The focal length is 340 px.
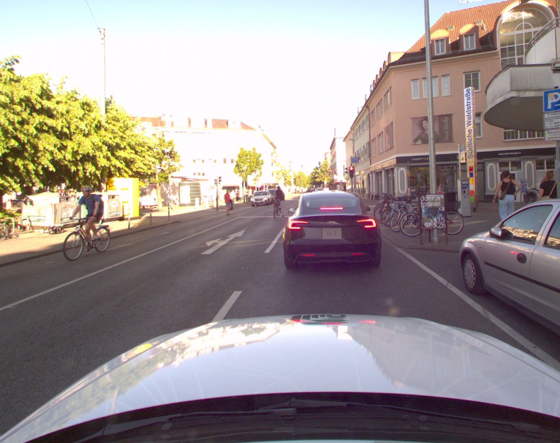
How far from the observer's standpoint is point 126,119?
2053 centimetres

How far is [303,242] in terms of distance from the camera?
600cm

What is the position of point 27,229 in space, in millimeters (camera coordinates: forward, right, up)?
(15894, -10697, -236)

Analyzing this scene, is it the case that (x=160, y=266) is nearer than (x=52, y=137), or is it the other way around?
(x=160, y=266)

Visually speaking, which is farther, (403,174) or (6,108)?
(403,174)

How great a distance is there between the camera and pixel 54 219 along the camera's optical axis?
1540 centimetres

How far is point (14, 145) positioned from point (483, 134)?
2709 centimetres

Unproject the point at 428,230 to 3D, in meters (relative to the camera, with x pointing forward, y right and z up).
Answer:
(8.62, 3.96, -0.23)

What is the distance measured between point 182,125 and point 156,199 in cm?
4899

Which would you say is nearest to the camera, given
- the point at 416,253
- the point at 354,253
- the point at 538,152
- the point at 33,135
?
the point at 354,253

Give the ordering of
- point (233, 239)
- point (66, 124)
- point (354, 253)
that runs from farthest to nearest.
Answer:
point (66, 124)
point (233, 239)
point (354, 253)

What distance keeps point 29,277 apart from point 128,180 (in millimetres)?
14116

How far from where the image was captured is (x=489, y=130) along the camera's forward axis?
900 inches

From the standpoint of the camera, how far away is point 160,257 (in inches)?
336

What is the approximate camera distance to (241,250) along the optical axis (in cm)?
875

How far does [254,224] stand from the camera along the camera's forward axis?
50.0ft

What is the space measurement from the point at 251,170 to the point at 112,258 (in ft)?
119

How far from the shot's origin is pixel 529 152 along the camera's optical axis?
71.6ft

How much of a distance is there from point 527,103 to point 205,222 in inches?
580

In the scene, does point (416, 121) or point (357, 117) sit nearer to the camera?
point (416, 121)

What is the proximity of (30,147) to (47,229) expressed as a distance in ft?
11.0

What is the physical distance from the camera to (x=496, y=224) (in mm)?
3978

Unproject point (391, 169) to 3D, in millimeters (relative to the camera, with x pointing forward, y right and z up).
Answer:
(28932, 10091, 4552)
